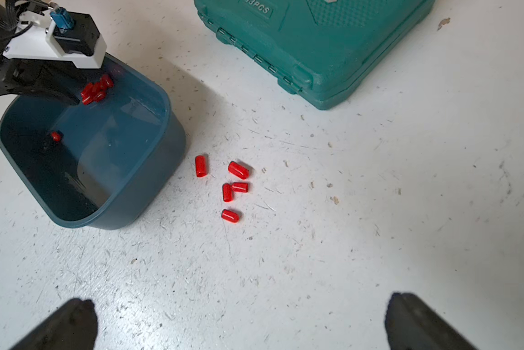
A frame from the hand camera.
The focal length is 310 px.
From the lens, the green hard case lettered EXPLOIT is about 32.6cm away.
Aligning the TCP with the green hard case lettered EXPLOIT requires a shift to the right.
For the arm to point straight at the green hard case lettered EXPLOIT, its up/down shift in the gripper's own frame is 6.7cm up.
Compared with the jaws, the single sleeve is off to the left.
